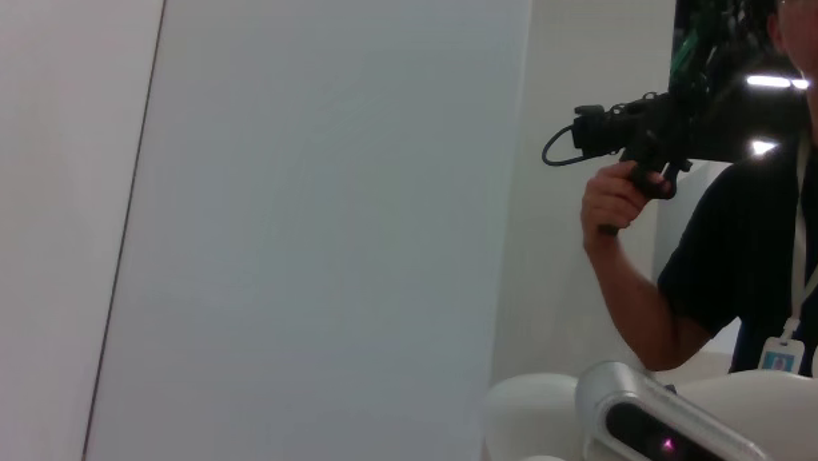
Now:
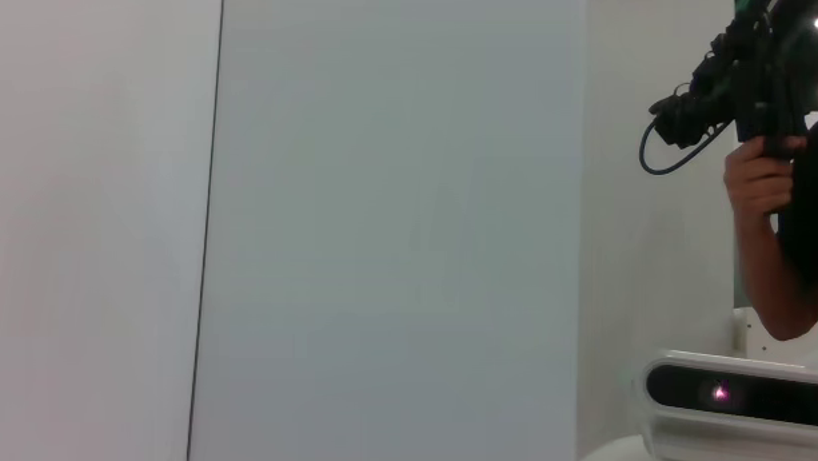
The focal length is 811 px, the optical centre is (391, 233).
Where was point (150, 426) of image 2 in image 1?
[46, 418]
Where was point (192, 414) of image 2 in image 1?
[93, 409]
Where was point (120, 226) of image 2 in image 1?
[35, 208]
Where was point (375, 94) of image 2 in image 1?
[313, 101]
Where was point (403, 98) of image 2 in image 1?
[341, 108]
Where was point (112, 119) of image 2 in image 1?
[37, 98]
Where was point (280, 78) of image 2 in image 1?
[219, 75]
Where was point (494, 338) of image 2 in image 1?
[408, 355]
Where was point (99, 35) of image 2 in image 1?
[32, 11]
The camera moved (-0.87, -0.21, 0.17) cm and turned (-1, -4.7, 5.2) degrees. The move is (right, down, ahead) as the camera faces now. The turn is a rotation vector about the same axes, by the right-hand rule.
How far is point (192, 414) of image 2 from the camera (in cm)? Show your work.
Match in image 1: (93, 409)
Lens distortion: small
Without the rotation = (93, 409) rotated by (1, 4.7, -5.2) degrees = (183, 413)
Shift in x = 183 - 192 = -9 px, too small to triangulate
Depth ≈ 84.2 cm
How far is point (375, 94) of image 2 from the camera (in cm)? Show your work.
Match in image 1: (313, 101)
Lens distortion: small
Without the rotation = (313, 101) rotated by (1, 4.7, -5.2) degrees = (367, 92)
Shift in x = 367 - 375 = -8 px, too small to triangulate
Depth ≈ 85.5 cm
